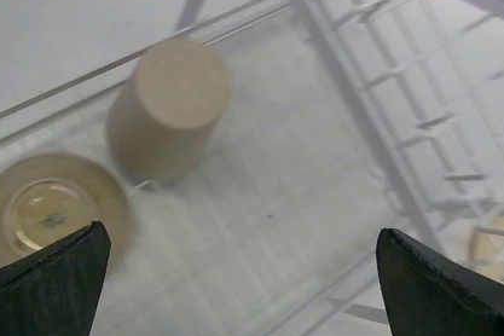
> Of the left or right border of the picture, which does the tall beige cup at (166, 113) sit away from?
right
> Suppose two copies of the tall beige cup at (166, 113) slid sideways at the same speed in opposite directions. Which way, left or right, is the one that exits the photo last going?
right
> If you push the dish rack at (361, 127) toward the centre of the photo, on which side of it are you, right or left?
right
